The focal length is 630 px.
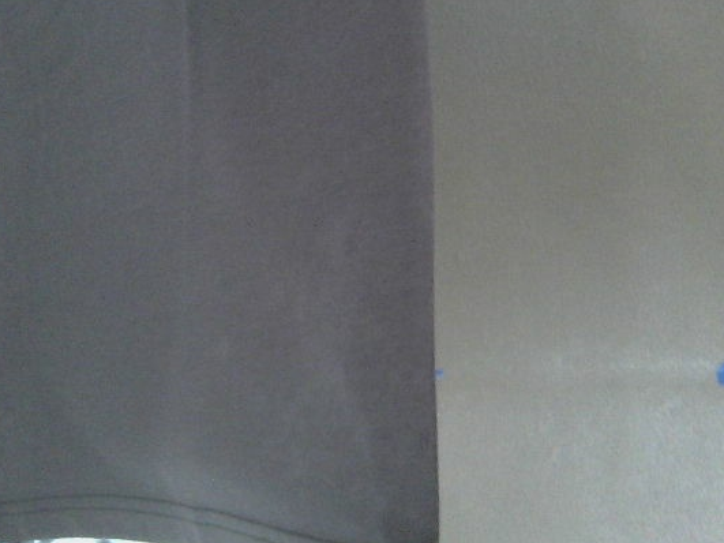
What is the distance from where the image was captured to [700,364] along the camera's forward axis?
10.51 inches

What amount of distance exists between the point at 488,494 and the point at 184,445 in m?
0.148

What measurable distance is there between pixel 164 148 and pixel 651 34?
0.647ft

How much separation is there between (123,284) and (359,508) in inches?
4.89

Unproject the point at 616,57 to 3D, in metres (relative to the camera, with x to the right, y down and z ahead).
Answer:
(0.102, -0.086, 0.247)

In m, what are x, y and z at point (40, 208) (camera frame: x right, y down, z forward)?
(-0.129, -0.026, 0.256)

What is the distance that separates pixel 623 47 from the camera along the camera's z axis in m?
0.246

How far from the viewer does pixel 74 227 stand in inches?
9.95

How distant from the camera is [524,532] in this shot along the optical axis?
302 millimetres

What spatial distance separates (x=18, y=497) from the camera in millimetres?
253

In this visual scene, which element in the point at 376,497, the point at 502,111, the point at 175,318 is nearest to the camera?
the point at 376,497

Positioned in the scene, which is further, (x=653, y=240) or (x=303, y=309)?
(x=653, y=240)

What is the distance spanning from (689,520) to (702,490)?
0.016 m

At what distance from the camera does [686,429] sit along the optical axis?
27.5 centimetres

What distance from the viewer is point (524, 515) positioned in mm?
299

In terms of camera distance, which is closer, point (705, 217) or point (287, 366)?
point (287, 366)

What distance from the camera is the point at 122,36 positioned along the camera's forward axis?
0.259 meters

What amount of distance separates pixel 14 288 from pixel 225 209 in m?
0.093

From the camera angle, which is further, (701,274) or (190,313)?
(701,274)

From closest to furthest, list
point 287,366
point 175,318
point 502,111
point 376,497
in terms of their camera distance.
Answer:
point 376,497 → point 287,366 → point 175,318 → point 502,111

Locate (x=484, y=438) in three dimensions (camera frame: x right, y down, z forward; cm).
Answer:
(5.7, 7.7, 29.4)

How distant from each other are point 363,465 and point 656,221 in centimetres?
15.7

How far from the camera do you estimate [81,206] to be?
0.253m
